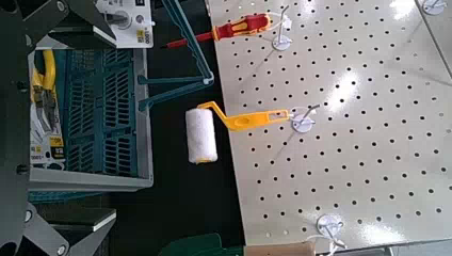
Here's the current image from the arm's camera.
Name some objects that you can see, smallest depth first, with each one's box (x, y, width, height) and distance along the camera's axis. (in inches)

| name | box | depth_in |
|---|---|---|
| yellow pliers | [32, 50, 25, 81] | 13.0 |
| yellow paint roller | [185, 101, 105, 63] | 13.6 |
| white pegboard hook | [317, 214, 29, 42] | 14.5 |
| white pegboard | [210, 0, 242, 249] | 15.1 |
| teal plastic basket | [29, 49, 109, 154] | 15.2 |
| red screwdriver | [161, 14, 110, 34] | 15.4 |
| white pegboard hook | [290, 105, 30, 28] | 16.3 |
| white pegboard hook | [272, 5, 20, 46] | 18.3 |

